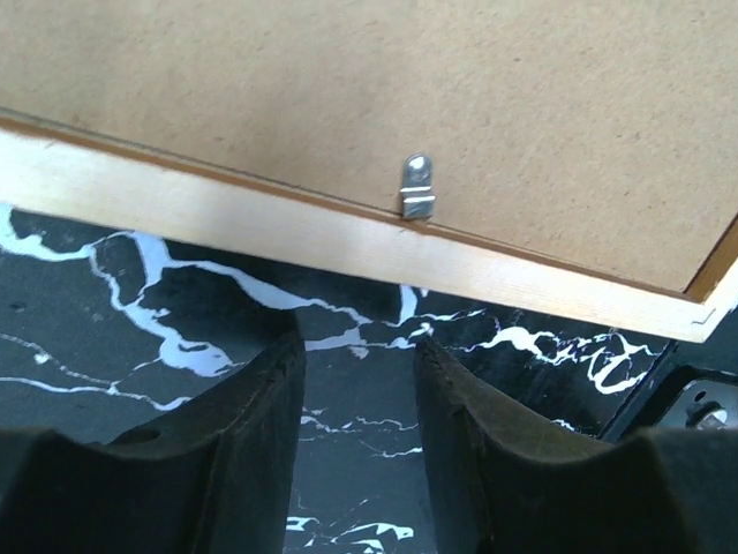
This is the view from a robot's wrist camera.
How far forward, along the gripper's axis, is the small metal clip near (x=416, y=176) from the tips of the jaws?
around 0.6 inches
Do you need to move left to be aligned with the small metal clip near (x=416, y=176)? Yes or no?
no
